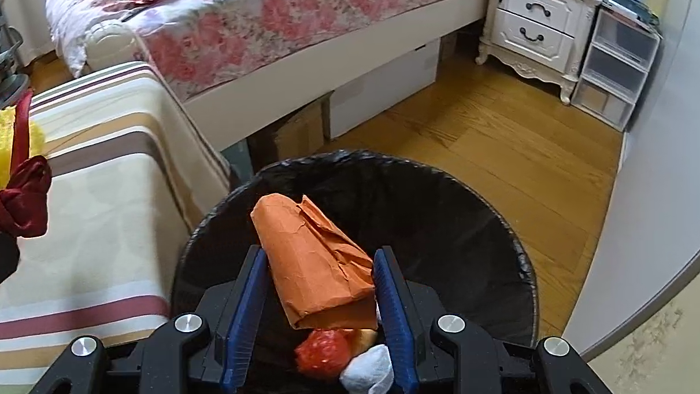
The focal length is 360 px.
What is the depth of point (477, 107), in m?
1.37
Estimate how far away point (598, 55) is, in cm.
119.5
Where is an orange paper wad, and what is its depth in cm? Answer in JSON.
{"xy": [322, 276], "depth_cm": 10.5}
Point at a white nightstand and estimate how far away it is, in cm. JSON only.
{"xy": [540, 18], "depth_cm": 127.5}
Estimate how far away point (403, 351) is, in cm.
7.4
